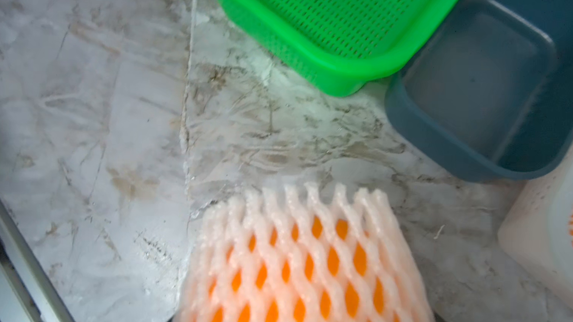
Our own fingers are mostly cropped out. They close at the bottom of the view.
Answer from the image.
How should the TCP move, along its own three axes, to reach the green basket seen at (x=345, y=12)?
1.8 inches right; 4.6 inches up; 12.0 inches forward.
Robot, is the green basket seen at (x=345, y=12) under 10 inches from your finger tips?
No.
